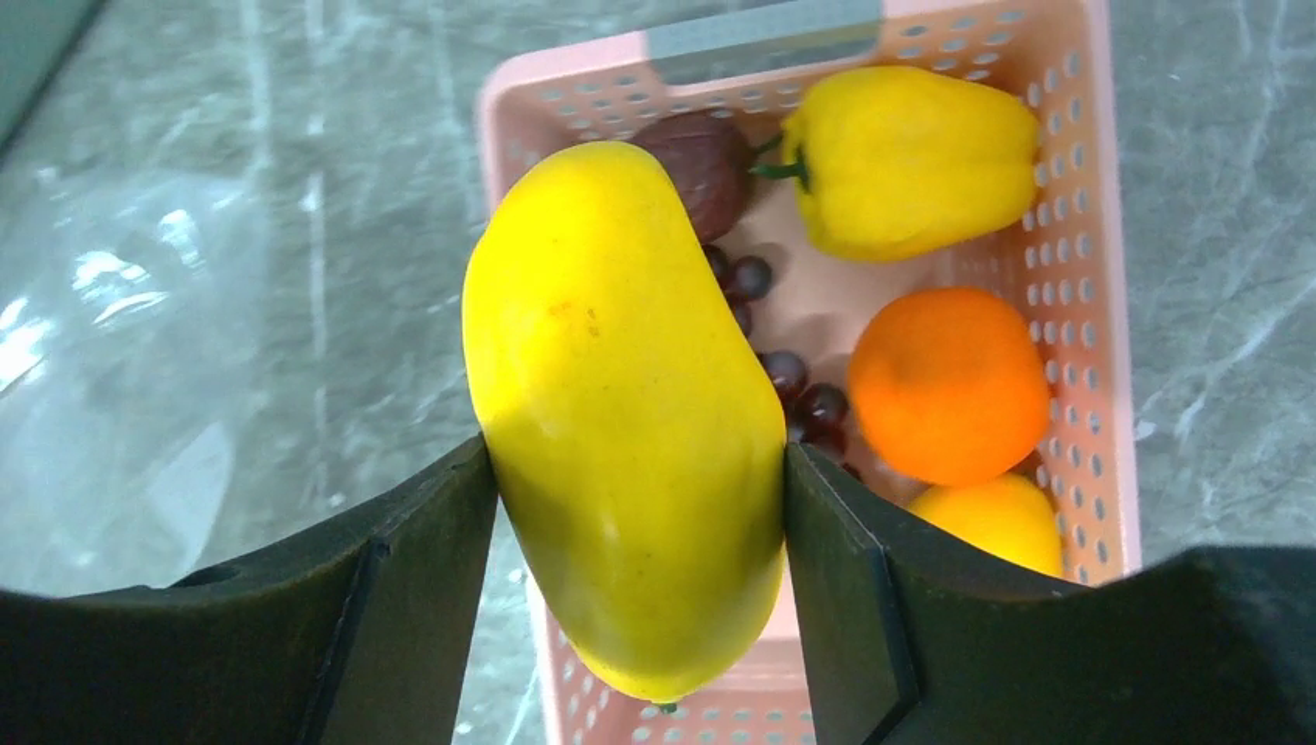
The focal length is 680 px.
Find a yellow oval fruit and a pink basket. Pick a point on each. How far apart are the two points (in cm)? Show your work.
Yellow oval fruit: at (627, 410), depth ≈ 12.4 cm
Pink basket: at (582, 92), depth ≈ 25.6 cm
Gap across the image ≈ 11.6 cm
Depth gap = 25.6 − 12.4 = 13.2 cm
Total distance = √(gap across the image² + depth gap²) = √(11.6² + 13.2²) = 17.6 cm
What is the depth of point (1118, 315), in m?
0.210
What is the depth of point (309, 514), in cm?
37.2
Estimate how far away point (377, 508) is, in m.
0.100
